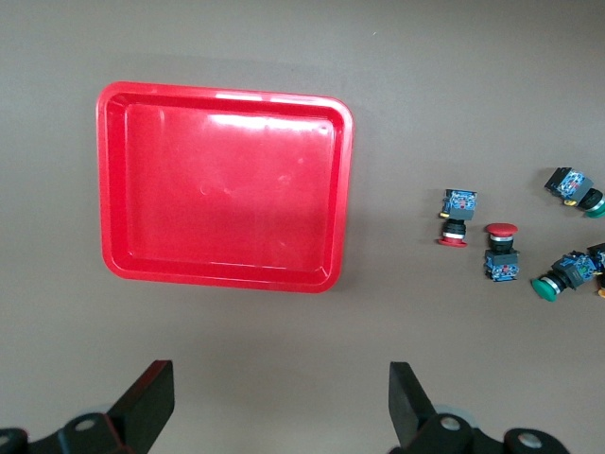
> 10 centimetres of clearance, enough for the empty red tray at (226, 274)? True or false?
False
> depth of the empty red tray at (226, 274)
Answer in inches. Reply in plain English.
The range from the camera to the empty red tray at (226, 274) is 20.7 inches.
